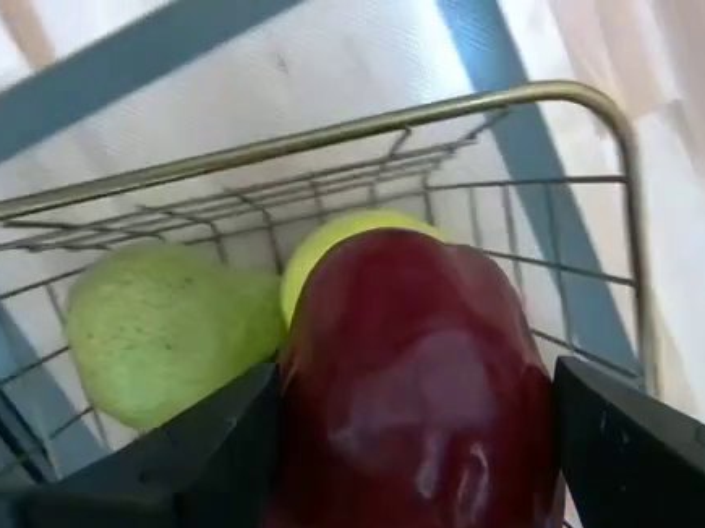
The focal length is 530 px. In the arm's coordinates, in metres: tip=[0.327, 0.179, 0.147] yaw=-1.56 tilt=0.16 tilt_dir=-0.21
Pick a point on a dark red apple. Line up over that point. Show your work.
Dark red apple: pixel (420, 491)
Where the gripper would land: (409, 384)
Offset right in the image ≈ -0.001 m
Offset up in the image ≈ -0.009 m
Image right, in the arm's axes = (cos(yaw), sin(yaw)) = (cos(-1.56), sin(-1.56)) = (0.011, -1.000)
Image up, in the arm's axes = (-sin(yaw), cos(yaw)) = (1.000, 0.011)
Move = offset right × image right + offset up × image up = -0.001 × (0.011, -1.000) + (-0.009) × (1.000, 0.011) = (-0.009, 0.001) m
Goal = tip + move = (0.327, 0.179) + (-0.009, 0.001) = (0.318, 0.180) m
Distance to move = √((-0.009)² + 0.001²) = 0.009 m
Lined up to begin with (within 0.02 m)? 0.009 < 0.02, so yes
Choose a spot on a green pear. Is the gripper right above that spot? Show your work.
Green pear: pixel (175, 323)
Where the gripper would land: (409, 384)
Offset right in the image ≈ -0.074 m
Offset up in the image ≈ -0.007 m, ignoring height (the point only appears above the landing spot because of the viewpoint)
Image right, in the arm's axes = (cos(yaw), sin(yaw)) = (cos(-1.56), sin(-1.56)) = (0.011, -1.000)
Image up, in the arm's axes = (-sin(yaw), cos(yaw)) = (1.000, 0.011)
Move = offset right × image right + offset up × image up = -0.074 × (0.011, -1.000) + (-0.007) × (1.000, 0.011) = (-0.008, 0.074) m
Goal = tip + move = (0.327, 0.179) + (-0.008, 0.074) = (0.319, 0.253) m
Distance to move = √((-0.008)² + 0.074²) = 0.074 m
Lined up (within 0.02 m)? 0.074 ≥ 0.02, so no
